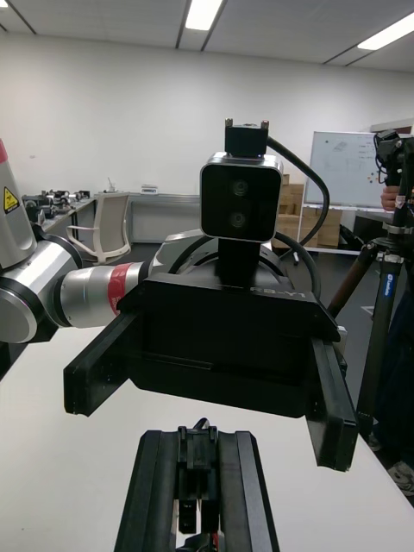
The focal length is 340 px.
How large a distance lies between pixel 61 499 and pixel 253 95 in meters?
5.008

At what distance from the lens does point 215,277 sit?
0.205 meters

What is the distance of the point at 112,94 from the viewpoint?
4315 mm

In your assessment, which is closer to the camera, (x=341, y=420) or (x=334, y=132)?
(x=341, y=420)

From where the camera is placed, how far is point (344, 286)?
1069mm

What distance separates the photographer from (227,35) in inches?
153.85

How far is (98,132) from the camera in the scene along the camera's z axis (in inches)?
173.37

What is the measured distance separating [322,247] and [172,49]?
3.252 metres

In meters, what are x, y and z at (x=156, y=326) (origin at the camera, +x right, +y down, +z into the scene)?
(-0.025, 0.028, 0.189)

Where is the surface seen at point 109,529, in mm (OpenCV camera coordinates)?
(-122, 331, 439)

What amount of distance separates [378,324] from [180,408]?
0.575 metres

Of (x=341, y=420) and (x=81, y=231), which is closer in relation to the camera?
(x=341, y=420)

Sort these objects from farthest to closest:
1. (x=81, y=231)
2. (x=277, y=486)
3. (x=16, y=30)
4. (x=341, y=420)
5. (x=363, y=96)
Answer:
(x=363, y=96) → (x=16, y=30) → (x=81, y=231) → (x=277, y=486) → (x=341, y=420)

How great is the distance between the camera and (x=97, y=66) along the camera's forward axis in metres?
4.212

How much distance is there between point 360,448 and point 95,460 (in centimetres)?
45.6

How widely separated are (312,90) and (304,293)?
5.340m

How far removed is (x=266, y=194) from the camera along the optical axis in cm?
17.5

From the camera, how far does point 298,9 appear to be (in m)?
3.284

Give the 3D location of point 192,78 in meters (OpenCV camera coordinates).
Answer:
(-0.124, -2.589, 4.395)

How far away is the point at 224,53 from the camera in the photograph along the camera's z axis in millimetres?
4378

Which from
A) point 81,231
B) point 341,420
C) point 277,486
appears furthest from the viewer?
point 81,231

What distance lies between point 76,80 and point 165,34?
1243 millimetres

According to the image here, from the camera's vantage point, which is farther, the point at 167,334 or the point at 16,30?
the point at 16,30
